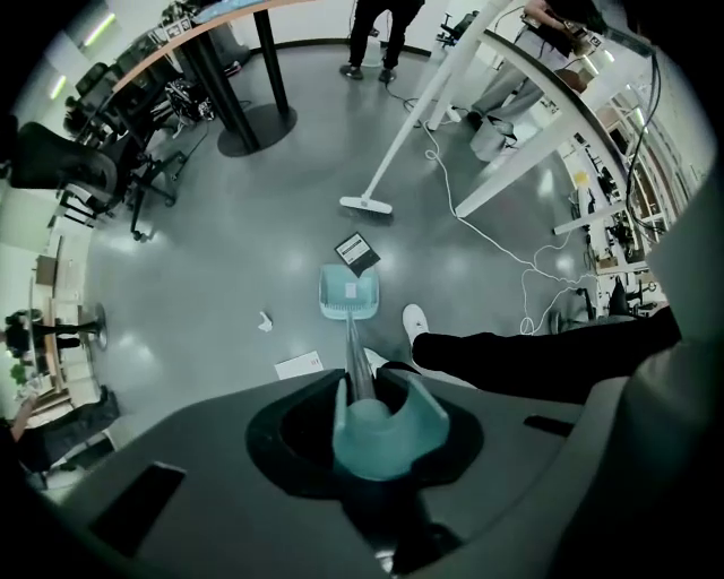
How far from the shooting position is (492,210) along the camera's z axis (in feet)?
2.93

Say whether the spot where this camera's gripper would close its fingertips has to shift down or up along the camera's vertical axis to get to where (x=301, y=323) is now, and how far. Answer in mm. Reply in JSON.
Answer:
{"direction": "down", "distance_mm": 106}

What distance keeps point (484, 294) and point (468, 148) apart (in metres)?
1.09

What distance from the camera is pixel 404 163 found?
2.825 ft

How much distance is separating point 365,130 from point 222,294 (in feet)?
4.19

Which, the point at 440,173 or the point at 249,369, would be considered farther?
the point at 440,173

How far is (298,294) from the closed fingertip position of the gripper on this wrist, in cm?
70.6

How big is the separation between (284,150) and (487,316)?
152.0 cm

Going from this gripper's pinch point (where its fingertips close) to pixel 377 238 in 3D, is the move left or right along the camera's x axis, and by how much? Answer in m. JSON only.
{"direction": "right", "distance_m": 0.065}

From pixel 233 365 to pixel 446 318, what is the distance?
1091 millimetres

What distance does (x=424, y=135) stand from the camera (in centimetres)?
90.3

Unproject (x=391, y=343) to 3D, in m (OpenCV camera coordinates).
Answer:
(0.139, 0.255, 0.771)

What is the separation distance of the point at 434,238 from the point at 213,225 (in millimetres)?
1203

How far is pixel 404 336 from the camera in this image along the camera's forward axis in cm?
78.0

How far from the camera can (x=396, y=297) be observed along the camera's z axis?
0.79 meters

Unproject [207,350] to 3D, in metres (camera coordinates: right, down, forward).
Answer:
(-0.799, 0.317, 0.677)

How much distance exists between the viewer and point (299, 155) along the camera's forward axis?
810mm

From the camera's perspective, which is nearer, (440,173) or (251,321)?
(251,321)

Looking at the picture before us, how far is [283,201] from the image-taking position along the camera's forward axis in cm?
77.8

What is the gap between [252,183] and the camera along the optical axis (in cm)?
77.1

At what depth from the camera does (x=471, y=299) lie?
827 mm

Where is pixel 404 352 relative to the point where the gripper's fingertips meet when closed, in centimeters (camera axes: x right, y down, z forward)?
(19.3, 24.9, 66.4)

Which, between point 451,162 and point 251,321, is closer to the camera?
point 251,321

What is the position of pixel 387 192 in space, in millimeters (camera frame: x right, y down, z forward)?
(134, -511, 832)

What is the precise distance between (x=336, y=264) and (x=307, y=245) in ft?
0.55
